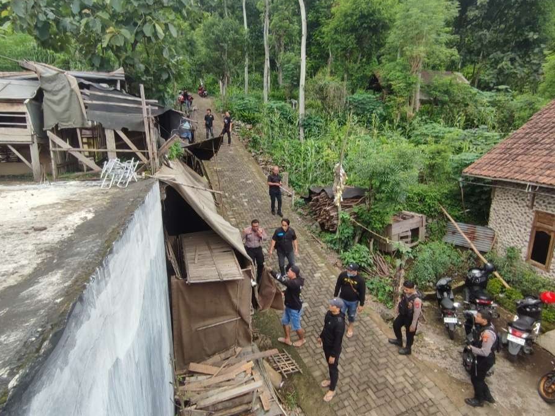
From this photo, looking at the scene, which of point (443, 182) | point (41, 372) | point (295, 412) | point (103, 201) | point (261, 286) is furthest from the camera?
point (443, 182)

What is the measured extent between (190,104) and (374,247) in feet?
58.0

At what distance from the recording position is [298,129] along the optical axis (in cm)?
1720

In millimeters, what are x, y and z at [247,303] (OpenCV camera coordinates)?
(-489, 1558, 5381)

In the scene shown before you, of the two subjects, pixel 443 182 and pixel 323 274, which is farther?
pixel 443 182

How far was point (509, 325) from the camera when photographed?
6.71 meters

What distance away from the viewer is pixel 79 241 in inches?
97.3

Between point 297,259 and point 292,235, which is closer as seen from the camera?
point 292,235

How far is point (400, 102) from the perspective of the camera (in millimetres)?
18749

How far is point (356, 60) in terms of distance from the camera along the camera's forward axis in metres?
21.3

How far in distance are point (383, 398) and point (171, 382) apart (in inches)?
132

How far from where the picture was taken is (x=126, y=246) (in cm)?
254

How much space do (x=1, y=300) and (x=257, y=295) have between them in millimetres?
4770

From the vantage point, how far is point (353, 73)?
21.2m

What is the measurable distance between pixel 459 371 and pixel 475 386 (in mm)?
839

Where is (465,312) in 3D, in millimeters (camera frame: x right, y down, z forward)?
(3860, 2151, 6713)

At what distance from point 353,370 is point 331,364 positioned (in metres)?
1.00

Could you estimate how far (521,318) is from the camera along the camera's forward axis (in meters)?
6.73

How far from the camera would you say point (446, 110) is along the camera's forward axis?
18587mm

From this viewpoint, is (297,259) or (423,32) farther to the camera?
(423,32)

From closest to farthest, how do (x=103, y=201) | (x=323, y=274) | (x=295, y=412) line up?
(x=103, y=201)
(x=295, y=412)
(x=323, y=274)

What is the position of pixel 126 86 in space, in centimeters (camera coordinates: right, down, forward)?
(-434, -350, 962)

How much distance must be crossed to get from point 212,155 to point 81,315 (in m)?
9.52
